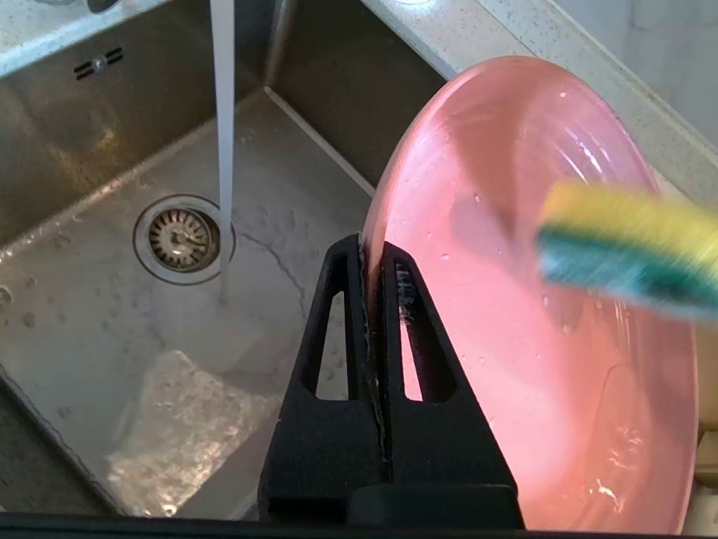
### For this image, determine the depth of the point at (x=298, y=140). In cm, please.
Around 65.2 centimeters

### The point at (x=326, y=151) is it farther from camera than the point at (x=236, y=489)? (Y/N)
Y

### Roughly how far is the point at (x=298, y=140) from the point at (x=211, y=501) in the actual scene, in cm?
Around 44.7 centimeters

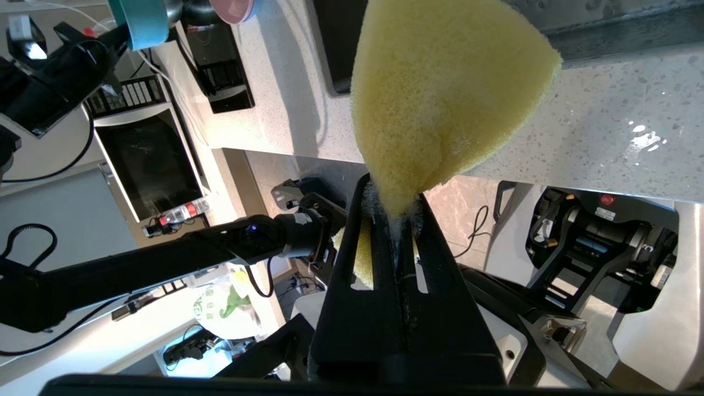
### For this image, determine the depth of the point at (x=605, y=342). In cm, please.
Around 101.2 centimeters

### The point at (x=589, y=250) is it farther from camera than the point at (x=566, y=164)? (Y/N)
Y

### Roughly how far is the point at (x=605, y=342) from the point at (x=683, y=293) in the actual scene, in cm?
Around 31.0 centimeters

